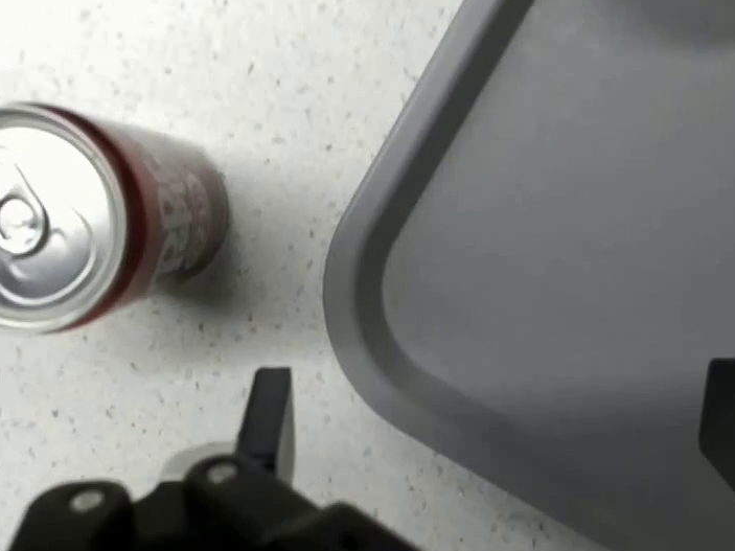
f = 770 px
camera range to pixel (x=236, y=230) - 28.4 cm
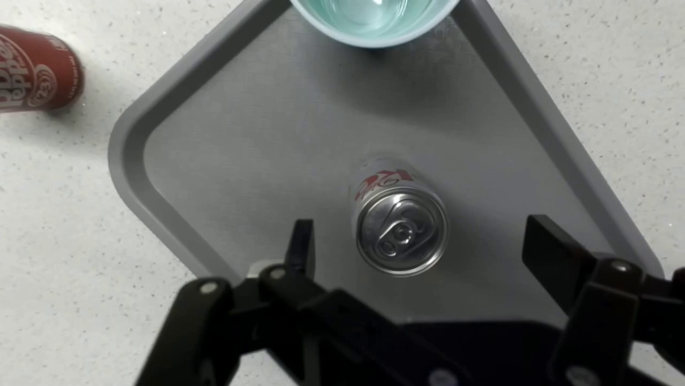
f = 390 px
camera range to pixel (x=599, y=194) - 31.2 cm
